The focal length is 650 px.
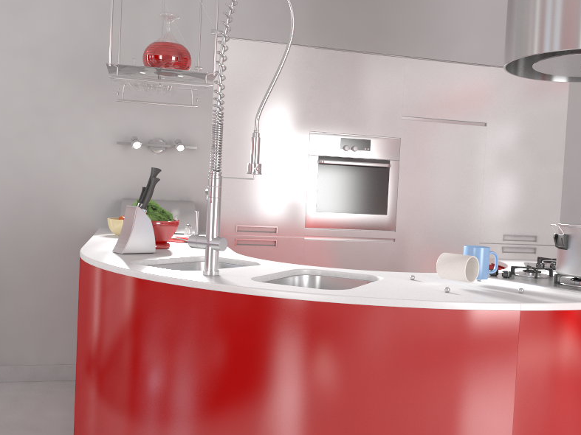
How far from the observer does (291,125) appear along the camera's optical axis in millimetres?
3996

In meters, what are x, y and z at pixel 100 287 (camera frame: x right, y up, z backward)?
(-0.62, -0.23, -2.16)

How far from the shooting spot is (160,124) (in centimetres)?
383

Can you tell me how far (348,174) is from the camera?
13.4ft

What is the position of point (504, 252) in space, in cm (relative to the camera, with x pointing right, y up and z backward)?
(144, -24, -436)

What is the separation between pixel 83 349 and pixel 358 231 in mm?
2176

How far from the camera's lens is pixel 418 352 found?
168cm

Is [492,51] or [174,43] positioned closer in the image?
[174,43]

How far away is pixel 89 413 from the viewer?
87.7 inches

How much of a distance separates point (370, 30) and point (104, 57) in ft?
5.27

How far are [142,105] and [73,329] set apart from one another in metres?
1.35

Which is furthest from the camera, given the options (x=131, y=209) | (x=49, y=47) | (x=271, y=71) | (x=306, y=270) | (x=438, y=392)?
(x=271, y=71)

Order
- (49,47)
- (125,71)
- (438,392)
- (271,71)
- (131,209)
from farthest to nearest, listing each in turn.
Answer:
(271,71)
(49,47)
(125,71)
(131,209)
(438,392)

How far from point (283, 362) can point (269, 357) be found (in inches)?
1.7

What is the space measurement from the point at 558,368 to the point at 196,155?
8.53 feet

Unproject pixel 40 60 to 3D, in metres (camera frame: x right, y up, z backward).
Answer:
(-1.38, 0.87, -3.67)

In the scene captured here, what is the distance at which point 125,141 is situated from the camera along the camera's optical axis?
3.79 metres

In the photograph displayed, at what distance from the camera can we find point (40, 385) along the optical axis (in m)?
3.66

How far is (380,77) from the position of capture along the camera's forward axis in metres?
4.11

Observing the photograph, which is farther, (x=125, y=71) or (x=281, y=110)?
(x=281, y=110)

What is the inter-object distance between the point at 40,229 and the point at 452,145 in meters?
2.57

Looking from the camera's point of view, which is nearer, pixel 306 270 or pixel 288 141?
pixel 306 270

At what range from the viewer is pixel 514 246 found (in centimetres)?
437
